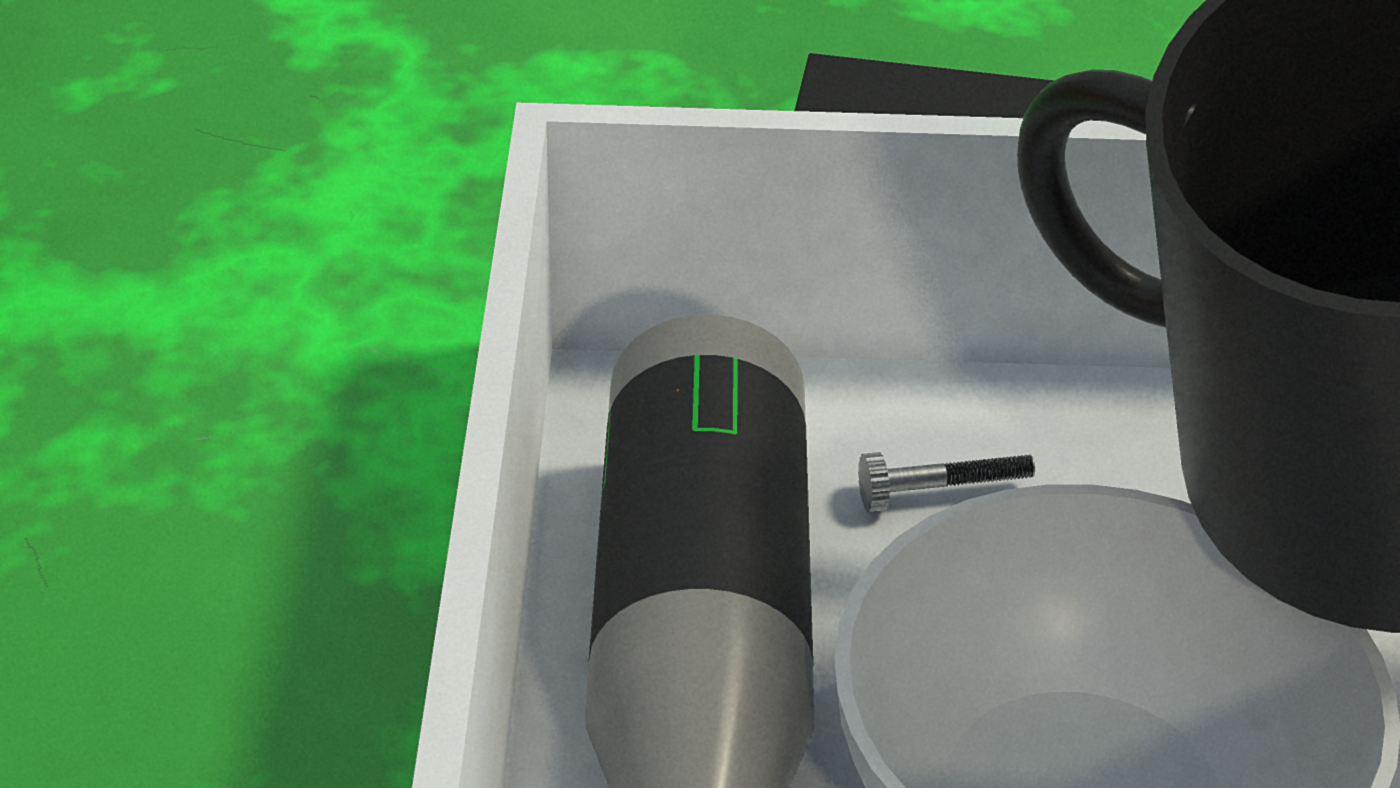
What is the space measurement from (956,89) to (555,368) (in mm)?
153

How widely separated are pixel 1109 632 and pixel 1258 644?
0.108ft

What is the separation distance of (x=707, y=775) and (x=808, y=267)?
0.575ft

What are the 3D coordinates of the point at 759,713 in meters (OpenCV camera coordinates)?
(0.012, 0.063, 0.419)

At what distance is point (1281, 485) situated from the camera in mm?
405

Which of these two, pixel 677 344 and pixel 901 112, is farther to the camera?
pixel 901 112

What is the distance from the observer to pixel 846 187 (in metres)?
0.530

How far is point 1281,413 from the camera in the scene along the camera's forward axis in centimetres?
38.5

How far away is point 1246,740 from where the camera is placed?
455 millimetres

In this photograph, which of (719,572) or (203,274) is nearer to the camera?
(719,572)

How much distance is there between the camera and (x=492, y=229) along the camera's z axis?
611 mm

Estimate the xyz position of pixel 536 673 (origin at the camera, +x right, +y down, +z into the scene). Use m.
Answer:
(-0.037, 0.063, 0.479)

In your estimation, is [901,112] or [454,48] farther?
[454,48]

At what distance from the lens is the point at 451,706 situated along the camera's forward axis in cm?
37.7

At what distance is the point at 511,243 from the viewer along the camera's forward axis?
48.1cm

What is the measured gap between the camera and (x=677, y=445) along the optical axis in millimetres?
468

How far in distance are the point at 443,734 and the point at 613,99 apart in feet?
1.081
